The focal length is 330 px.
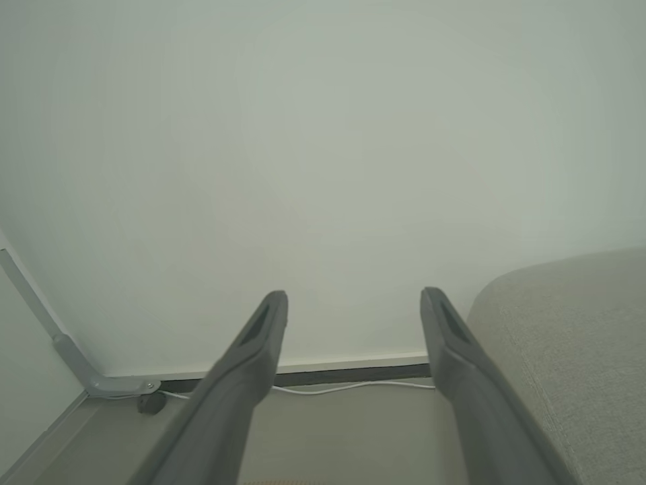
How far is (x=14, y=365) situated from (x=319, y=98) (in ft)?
2.75

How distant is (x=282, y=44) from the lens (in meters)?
0.49

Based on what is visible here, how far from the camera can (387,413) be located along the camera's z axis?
2.211 ft

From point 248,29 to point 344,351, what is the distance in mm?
639

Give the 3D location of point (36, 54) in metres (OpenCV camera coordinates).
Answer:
(-0.479, -0.314, 0.563)

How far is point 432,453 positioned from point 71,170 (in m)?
0.85

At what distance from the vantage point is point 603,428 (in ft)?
0.73

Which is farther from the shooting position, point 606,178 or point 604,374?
point 606,178

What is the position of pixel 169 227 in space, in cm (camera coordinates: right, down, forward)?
(-30.0, -2.9, 67.1)

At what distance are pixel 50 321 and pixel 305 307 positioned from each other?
23.94 inches

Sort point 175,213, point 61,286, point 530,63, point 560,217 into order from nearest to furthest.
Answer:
point 530,63 < point 560,217 < point 175,213 < point 61,286

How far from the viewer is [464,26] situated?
43.9 centimetres

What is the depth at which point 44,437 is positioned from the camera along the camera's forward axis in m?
0.76

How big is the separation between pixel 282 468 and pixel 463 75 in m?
0.74

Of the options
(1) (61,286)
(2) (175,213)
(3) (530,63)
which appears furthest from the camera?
(1) (61,286)

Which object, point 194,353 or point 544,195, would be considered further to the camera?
point 194,353

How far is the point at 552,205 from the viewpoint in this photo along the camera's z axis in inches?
20.69

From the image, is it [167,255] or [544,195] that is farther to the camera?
[167,255]

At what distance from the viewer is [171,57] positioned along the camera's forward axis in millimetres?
530

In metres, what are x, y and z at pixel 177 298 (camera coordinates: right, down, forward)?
(-0.320, 0.123, 0.752)

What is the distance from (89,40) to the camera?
1.766 feet

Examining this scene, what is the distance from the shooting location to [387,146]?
0.53 meters

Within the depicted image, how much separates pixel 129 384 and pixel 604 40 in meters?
1.16
